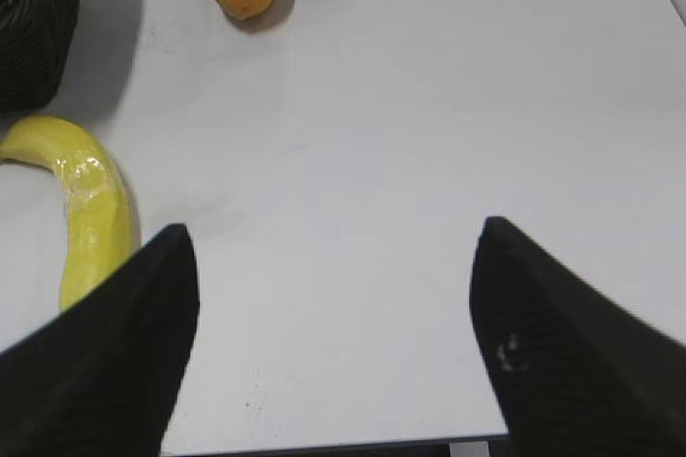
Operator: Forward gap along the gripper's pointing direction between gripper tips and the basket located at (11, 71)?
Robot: 32.0 centimeters or so.
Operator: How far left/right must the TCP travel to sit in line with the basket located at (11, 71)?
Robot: Roughly 22.9 centimeters left.
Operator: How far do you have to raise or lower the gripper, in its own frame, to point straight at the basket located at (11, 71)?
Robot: Go 5.3 centimeters down.
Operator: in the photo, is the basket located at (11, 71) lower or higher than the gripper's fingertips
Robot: The basket located at (11, 71) is higher in the photo.
